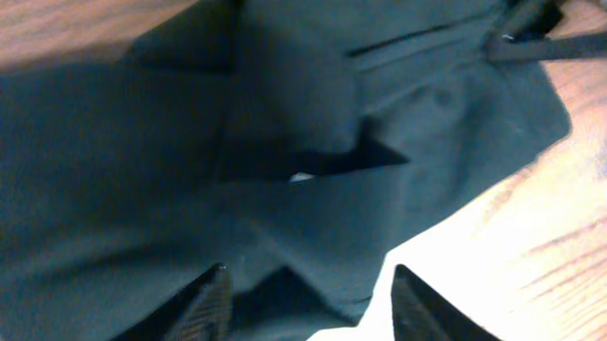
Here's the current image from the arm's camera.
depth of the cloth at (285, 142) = 0.188 metres
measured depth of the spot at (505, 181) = 0.209 metres
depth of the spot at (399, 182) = 0.194 metres
